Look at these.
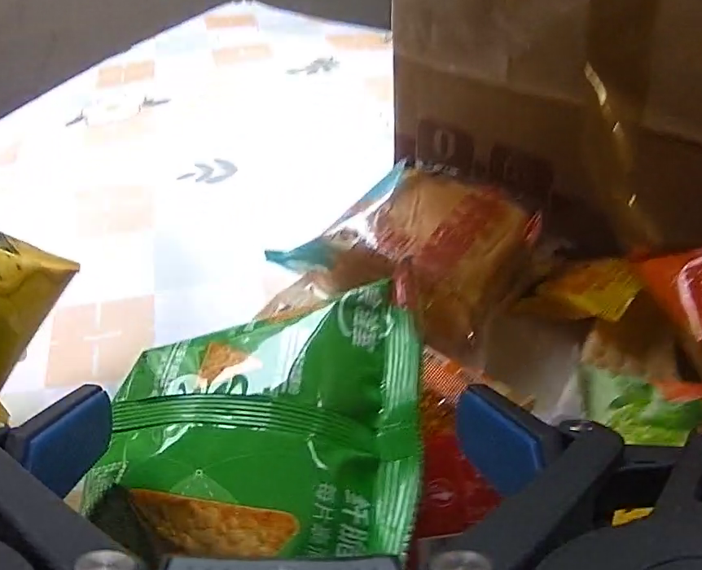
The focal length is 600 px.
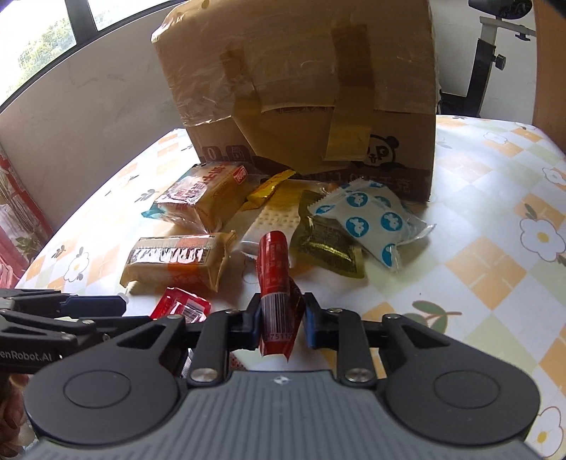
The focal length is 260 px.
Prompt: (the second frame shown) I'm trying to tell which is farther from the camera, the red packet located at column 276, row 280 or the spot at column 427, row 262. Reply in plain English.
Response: The spot at column 427, row 262 is further.

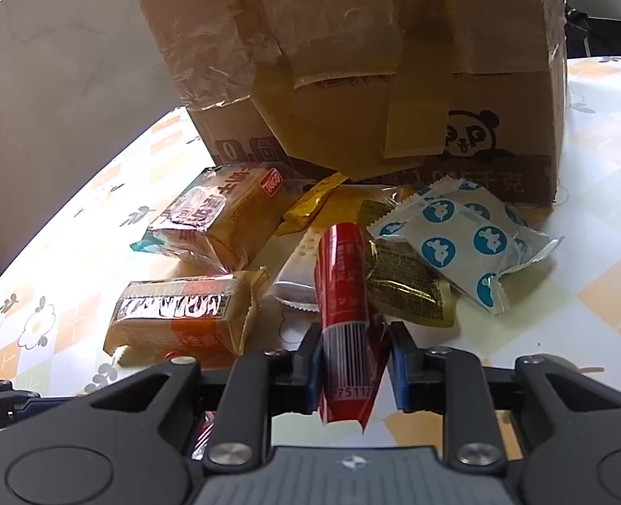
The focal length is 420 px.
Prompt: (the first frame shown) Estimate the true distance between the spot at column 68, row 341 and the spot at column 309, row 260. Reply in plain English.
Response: That's roughly 0.124m.

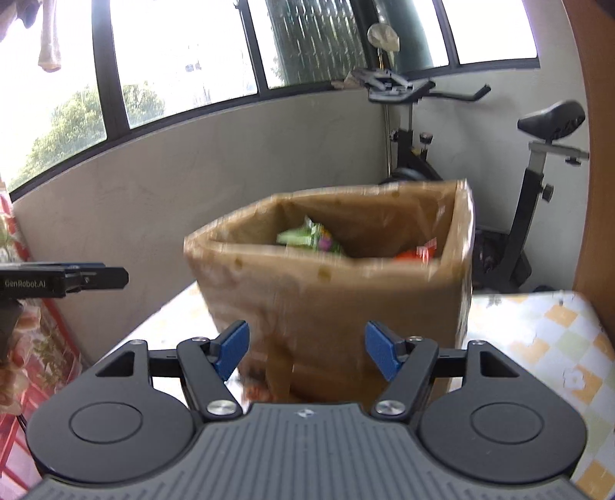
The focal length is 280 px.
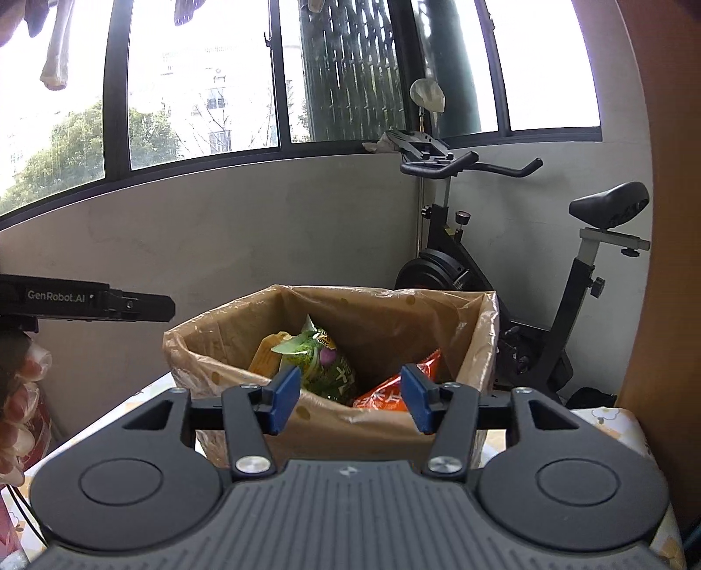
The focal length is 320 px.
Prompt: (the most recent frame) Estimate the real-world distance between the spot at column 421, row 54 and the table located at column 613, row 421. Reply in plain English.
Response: Around 1.987m, point to point.

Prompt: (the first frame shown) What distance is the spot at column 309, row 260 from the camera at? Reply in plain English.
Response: 0.259m from the camera.

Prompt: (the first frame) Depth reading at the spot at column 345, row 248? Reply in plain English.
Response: 0.254m or so.

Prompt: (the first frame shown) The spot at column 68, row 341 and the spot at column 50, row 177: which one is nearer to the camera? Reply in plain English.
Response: the spot at column 68, row 341

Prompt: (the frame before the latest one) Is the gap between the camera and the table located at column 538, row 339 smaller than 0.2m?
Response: no

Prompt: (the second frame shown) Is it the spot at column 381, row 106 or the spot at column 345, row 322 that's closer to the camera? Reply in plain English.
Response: Looks like the spot at column 345, row 322.

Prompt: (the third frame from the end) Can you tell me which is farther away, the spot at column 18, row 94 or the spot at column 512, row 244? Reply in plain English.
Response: The spot at column 18, row 94 is the more distant one.

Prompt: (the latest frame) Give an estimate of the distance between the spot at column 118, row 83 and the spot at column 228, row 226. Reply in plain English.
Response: Close to 0.863m.

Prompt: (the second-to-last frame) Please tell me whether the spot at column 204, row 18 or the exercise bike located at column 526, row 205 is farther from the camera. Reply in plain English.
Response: I think the spot at column 204, row 18.

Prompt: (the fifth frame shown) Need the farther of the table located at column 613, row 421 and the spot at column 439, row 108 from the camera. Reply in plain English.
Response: The spot at column 439, row 108, by depth.

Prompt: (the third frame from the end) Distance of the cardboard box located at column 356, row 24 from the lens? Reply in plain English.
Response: Roughly 0.205m from the viewpoint.

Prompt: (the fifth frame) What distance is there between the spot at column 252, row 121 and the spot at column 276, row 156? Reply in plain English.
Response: Just about 0.215m.

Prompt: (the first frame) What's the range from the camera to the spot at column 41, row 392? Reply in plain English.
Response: Close to 0.247m.

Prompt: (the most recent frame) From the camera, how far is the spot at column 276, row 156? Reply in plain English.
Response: Approximately 1.338m.

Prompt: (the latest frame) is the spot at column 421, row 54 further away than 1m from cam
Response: yes

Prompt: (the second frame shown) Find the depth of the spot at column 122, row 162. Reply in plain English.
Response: 1.066m, roughly.

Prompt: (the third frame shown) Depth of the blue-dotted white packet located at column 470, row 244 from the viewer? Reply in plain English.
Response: Around 0.194m.

